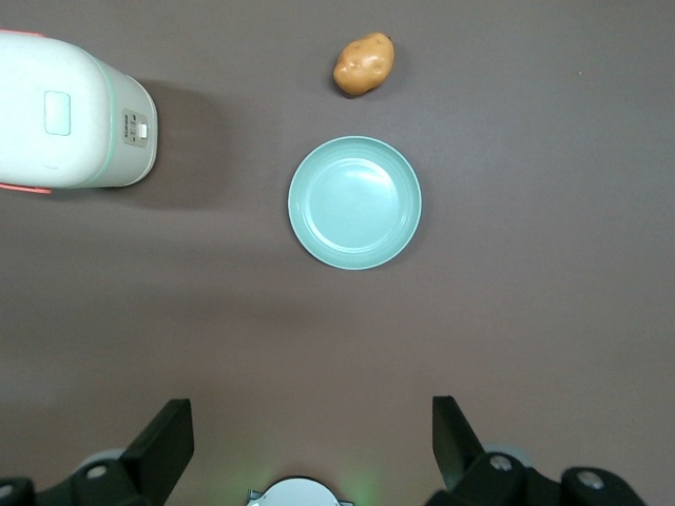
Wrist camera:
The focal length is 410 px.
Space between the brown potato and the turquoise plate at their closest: 5.4 cm
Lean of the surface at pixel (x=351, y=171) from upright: 88 deg
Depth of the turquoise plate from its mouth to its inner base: 1.5 cm
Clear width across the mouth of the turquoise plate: 18.4 cm
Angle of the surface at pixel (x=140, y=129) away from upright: 3 deg
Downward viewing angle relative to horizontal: 81 deg
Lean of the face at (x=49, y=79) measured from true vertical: 86 deg
